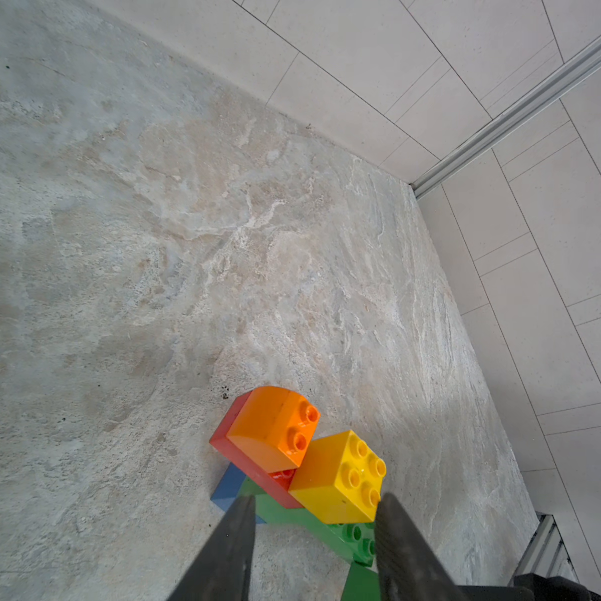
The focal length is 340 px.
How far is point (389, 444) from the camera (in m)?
0.407
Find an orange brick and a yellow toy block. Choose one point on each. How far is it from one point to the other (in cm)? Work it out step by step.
Orange brick: at (275, 424), depth ≈ 16.7 cm
Yellow toy block: at (338, 479), depth ≈ 16.6 cm
Gap in the image plane ≈ 4.0 cm
Depth gap = 16.7 - 16.6 = 0.1 cm
Distance = √(gap in the image plane² + depth gap²) = √(4.0² + 0.1²) = 4.0 cm
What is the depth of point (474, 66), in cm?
56.0
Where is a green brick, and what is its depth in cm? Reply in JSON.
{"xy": [348, 539], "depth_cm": 20.4}
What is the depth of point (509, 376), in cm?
70.5
